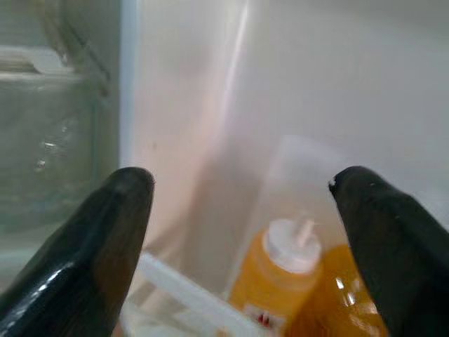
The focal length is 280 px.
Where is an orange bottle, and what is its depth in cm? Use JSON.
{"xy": [277, 295], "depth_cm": 16.8}
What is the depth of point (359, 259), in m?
0.083
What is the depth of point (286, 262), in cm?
16.1
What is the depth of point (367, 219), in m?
0.080
